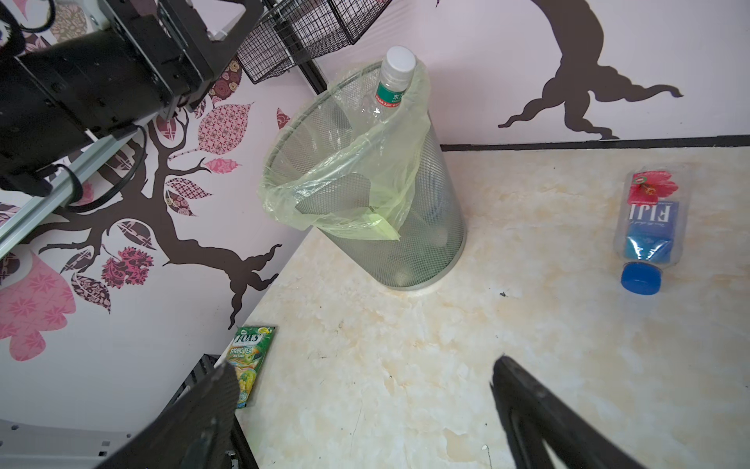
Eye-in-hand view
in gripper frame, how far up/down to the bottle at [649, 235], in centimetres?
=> It's 5.9 centimetres down in the gripper's frame.
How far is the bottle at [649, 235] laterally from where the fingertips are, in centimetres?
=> I'd say 32.8 centimetres right.
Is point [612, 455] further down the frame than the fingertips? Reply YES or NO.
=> YES.
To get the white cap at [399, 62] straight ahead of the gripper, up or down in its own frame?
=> Shift up.
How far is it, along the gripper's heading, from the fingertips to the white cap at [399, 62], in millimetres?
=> 303 millimetres.
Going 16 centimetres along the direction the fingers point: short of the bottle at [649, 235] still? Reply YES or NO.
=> YES
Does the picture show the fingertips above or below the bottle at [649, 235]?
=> The fingertips appear below the bottle at [649, 235] in the picture.
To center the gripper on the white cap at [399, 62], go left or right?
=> Right, judging by the image.
